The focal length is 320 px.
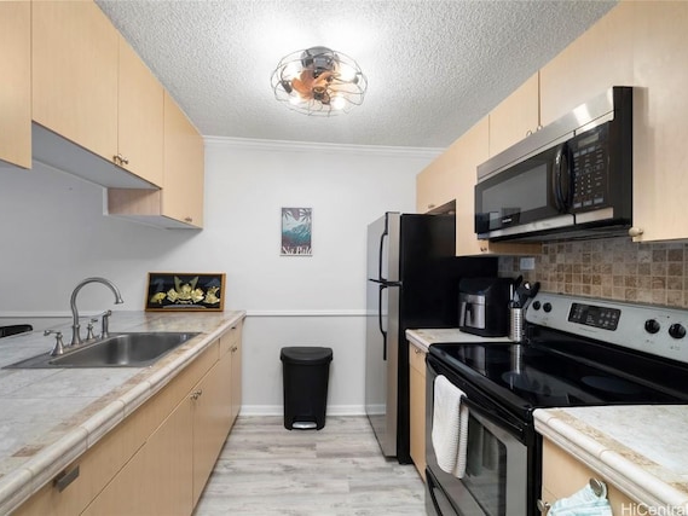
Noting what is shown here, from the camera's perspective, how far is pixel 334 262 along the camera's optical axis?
284cm

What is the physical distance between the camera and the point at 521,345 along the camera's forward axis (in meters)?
1.71

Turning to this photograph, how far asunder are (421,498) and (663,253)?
166 centimetres

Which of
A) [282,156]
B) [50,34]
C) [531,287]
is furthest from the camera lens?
[282,156]

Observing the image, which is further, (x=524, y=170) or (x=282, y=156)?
(x=282, y=156)

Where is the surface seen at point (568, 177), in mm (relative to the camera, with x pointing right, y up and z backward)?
(747, 270, -1098)

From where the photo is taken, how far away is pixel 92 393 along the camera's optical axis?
917mm

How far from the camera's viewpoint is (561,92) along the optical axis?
1.22 m

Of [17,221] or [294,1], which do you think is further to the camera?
[17,221]

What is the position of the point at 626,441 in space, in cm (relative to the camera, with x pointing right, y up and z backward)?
(63, -41, -74)

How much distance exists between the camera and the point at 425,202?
8.31ft

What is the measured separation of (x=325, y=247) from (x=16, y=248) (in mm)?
2394

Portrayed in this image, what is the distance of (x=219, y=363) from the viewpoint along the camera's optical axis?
197 cm

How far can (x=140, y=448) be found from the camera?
1.01m

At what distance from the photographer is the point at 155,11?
1369mm

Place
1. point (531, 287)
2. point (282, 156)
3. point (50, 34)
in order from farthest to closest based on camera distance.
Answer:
point (282, 156)
point (531, 287)
point (50, 34)

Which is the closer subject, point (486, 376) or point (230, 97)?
point (486, 376)

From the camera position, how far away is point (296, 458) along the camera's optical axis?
2134 mm

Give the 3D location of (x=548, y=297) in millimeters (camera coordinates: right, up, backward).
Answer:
(1065, -209, -1720)

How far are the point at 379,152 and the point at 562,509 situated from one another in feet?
8.69

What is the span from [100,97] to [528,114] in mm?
1784

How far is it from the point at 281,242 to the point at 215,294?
701 millimetres

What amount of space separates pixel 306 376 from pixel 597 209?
6.94 ft
